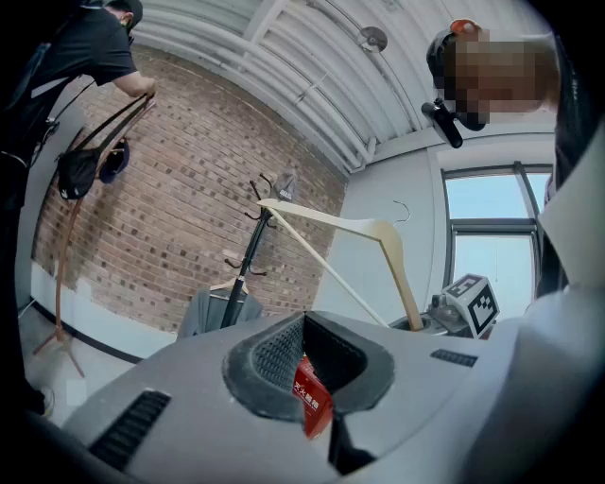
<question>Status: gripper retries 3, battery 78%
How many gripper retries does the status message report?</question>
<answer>3 retries</answer>
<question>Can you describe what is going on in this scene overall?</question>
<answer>A wide fisheye view from a gripper shows a room with a brick wall, a white ceiling and a window. Two people are in view, one at each side, and the one on the left is reaching toward a stand with a black bag on it. A wooden hanger and a black coat rack are near the middle.</answer>
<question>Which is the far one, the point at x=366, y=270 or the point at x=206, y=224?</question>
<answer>The point at x=366, y=270.</answer>
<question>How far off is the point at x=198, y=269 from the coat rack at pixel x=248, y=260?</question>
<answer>432 mm.</answer>
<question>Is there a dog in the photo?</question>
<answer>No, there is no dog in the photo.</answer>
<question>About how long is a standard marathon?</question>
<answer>About 42.2 kilometres</answer>
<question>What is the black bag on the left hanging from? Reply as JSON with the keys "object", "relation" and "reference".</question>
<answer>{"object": "black bag", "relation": "hanging on", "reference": "brown stand"}</answer>
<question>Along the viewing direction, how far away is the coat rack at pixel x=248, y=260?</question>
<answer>828 mm.</answer>
